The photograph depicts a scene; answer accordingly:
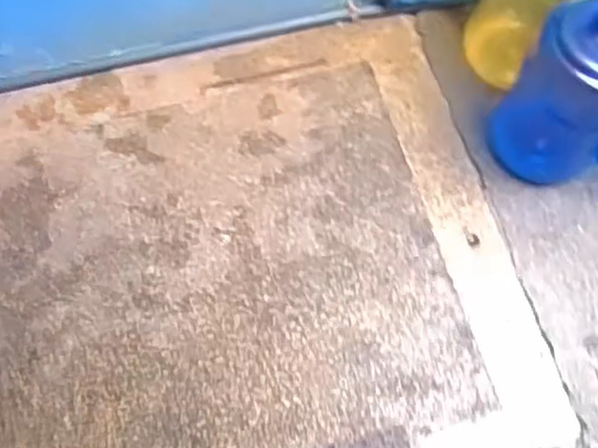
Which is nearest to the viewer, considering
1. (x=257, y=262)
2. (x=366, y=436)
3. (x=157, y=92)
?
(x=366, y=436)

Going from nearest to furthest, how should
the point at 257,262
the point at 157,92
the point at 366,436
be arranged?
the point at 366,436, the point at 257,262, the point at 157,92

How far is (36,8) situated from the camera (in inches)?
66.92

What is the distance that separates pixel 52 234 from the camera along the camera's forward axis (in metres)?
1.653

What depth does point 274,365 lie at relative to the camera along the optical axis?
1.534m

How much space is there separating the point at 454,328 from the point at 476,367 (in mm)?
101

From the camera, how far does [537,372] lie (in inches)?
60.44

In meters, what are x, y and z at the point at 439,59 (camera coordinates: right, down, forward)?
(0.363, -0.415, 1.861)

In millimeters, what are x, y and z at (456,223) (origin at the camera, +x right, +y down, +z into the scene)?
(374, 3, 1672)

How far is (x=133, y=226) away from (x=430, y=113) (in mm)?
772

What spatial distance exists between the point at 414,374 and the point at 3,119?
1.155m

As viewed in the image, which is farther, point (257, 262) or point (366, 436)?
point (257, 262)

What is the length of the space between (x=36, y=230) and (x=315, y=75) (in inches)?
30.40

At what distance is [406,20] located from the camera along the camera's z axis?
1.903 metres

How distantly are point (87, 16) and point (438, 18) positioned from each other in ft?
2.890

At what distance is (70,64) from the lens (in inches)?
70.34

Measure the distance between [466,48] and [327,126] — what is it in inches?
16.61

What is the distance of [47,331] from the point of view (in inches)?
61.62

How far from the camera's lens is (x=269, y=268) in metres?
1.625

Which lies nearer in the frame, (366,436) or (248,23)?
(366,436)

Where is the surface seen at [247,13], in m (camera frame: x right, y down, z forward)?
(-0.124, -0.510, 1.807)

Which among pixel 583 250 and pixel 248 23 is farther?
pixel 248 23

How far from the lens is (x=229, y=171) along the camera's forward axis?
5.640ft
